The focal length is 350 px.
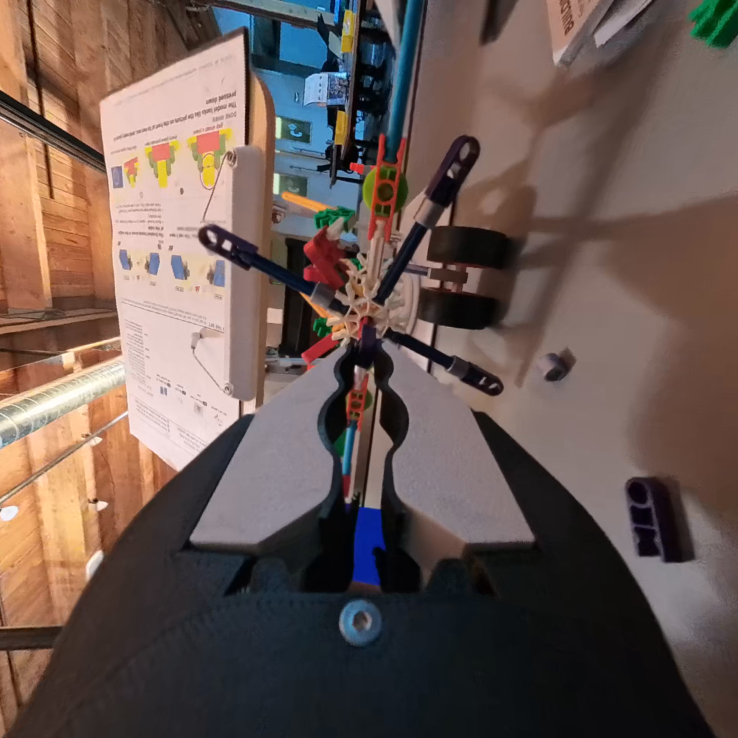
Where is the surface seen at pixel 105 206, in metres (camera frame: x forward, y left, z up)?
(3.968, 2.990, 1.838)

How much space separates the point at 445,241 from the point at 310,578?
18.3 cm

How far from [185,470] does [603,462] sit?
137 mm

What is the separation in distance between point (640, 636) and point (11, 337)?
3.241 m

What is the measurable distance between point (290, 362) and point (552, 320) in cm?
25.4

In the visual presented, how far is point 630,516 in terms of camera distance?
0.355 feet

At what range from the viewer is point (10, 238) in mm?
2784

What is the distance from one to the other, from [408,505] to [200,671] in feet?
0.134

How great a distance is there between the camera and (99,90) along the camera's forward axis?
373.3 cm

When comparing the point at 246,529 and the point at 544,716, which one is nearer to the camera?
the point at 544,716

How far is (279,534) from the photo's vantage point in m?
0.063

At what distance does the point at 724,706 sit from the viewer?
85 millimetres

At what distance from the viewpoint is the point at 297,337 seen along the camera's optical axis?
1.311m

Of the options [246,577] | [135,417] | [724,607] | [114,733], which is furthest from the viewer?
[135,417]

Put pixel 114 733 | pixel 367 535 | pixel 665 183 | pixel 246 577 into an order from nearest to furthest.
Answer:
1. pixel 114 733
2. pixel 246 577
3. pixel 665 183
4. pixel 367 535

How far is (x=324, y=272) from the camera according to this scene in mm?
163

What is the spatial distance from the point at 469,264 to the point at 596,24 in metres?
0.097

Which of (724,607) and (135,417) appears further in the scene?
(135,417)

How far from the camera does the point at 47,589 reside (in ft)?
11.391

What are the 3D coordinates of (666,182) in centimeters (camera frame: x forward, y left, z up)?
(11.5, -9.6, 6.0)

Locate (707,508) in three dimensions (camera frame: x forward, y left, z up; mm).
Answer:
(94, -92, -38)

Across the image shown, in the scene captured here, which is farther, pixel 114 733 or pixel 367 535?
pixel 367 535

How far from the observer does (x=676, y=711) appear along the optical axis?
0.043 metres
